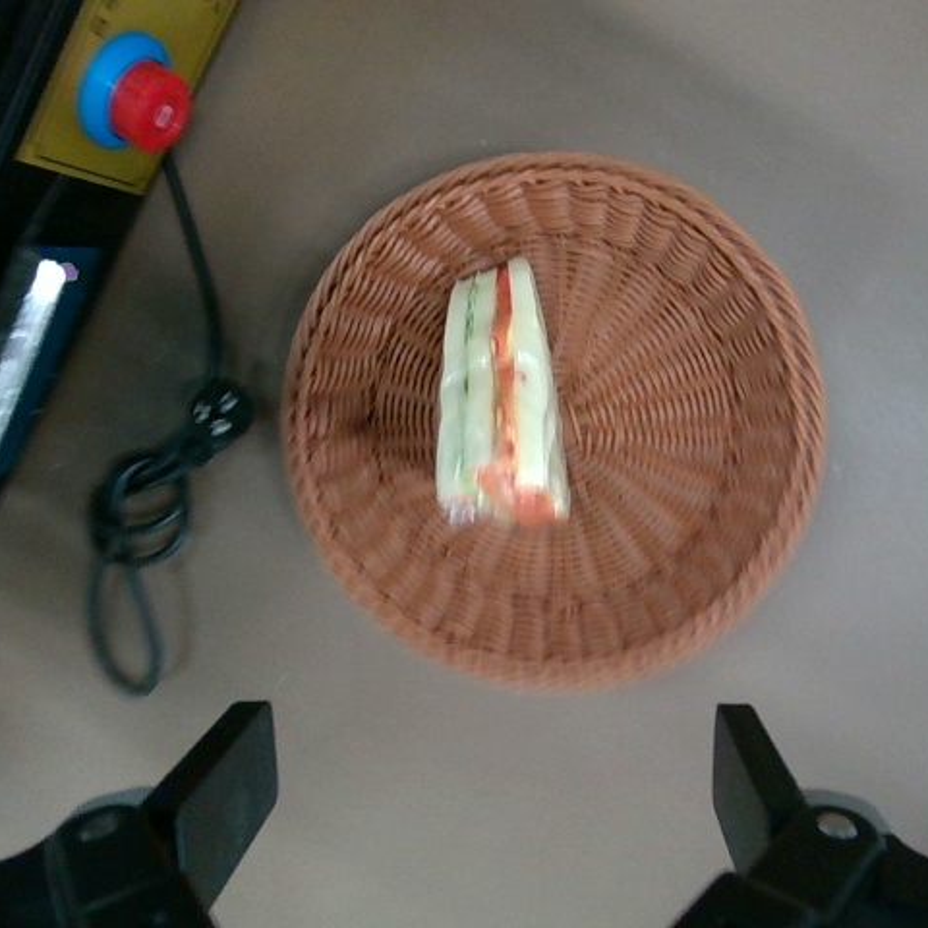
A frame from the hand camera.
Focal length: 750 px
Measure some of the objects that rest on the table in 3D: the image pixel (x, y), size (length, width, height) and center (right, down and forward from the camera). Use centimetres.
- black coiled cable: [140, 515]; [31.9, 8.8, 2.5]; [-17.5, -1.3, 48.1] cm

